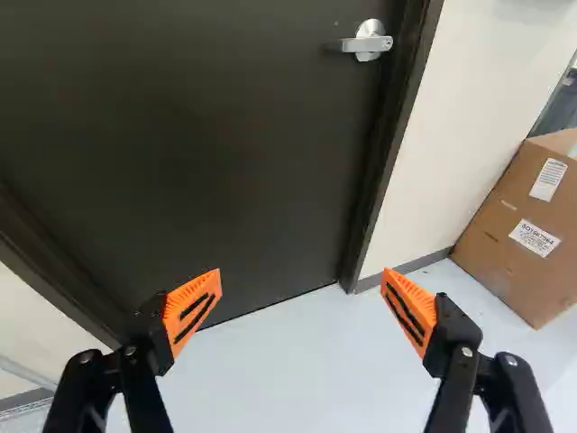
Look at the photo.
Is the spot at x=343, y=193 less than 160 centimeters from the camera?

Yes.

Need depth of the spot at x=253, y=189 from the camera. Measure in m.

Roughly 0.653 meters.

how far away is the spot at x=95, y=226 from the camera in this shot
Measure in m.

Roughly 0.545 meters from the viewpoint.

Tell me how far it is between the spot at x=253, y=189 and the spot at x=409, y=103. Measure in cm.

My estimate is 47.9 centimeters.

